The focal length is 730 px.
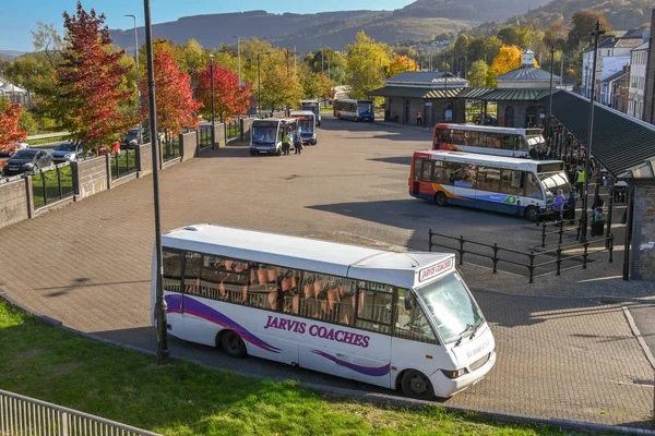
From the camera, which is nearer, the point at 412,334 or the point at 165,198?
the point at 412,334

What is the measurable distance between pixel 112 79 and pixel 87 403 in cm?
2657

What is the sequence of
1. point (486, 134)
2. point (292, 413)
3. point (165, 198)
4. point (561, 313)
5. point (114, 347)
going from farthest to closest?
point (486, 134) → point (165, 198) → point (561, 313) → point (114, 347) → point (292, 413)

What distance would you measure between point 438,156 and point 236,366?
67.2ft

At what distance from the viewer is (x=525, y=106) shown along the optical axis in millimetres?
66188

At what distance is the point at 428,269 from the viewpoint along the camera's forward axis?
1221 centimetres

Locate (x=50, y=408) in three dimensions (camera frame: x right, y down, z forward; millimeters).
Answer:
(-3227, 2221, 8523)

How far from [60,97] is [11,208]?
1049 centimetres

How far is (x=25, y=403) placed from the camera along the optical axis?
348 inches

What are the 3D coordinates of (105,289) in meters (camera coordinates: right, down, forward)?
(-5.55, 1.79, 18.27)

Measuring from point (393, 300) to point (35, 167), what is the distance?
98.2 feet

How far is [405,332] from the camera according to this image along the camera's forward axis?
11.9 metres

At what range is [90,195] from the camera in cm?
3150

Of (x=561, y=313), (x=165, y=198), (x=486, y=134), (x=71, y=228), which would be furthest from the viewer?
(x=486, y=134)

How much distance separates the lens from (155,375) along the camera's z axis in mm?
12250

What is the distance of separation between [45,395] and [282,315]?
4109 millimetres

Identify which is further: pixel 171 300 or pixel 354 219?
pixel 354 219

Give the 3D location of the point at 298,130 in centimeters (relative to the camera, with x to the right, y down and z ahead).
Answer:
(-204, -620, 5156)

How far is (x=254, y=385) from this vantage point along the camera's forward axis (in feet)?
38.5

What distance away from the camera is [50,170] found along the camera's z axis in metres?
30.7

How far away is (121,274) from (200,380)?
8.48m

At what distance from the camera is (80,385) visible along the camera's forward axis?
11.7m

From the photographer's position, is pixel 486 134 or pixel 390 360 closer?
pixel 390 360
